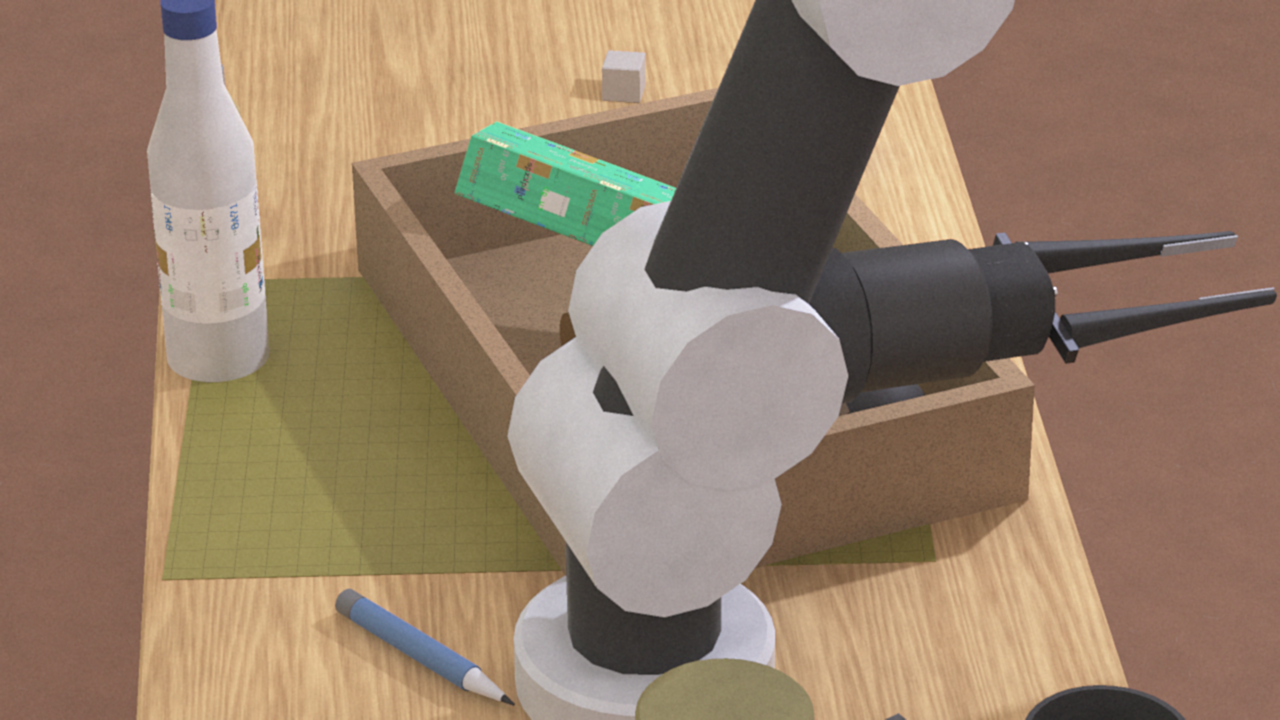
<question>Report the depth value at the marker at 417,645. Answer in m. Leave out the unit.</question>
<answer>1.86</answer>
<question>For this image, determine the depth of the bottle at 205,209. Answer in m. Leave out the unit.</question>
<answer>2.04</answer>
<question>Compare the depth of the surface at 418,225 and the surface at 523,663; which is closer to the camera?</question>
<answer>surface at 523,663</answer>
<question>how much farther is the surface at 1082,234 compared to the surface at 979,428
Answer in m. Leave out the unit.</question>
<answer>1.70</answer>
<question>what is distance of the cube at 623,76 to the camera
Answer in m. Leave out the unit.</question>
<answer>2.38</answer>
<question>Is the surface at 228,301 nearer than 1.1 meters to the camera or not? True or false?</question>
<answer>False.</answer>
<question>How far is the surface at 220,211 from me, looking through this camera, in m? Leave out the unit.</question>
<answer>2.04</answer>
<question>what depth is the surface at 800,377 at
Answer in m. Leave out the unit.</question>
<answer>1.72</answer>
